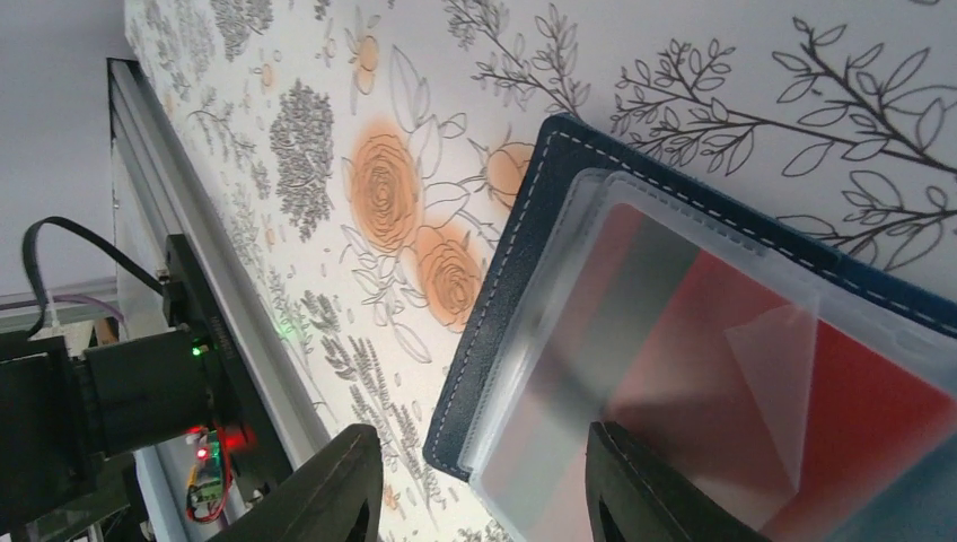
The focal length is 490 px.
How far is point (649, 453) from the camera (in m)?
0.076
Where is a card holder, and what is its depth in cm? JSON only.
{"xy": [673, 321], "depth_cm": 8.2}
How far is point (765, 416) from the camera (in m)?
0.074
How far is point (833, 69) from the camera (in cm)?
7.1
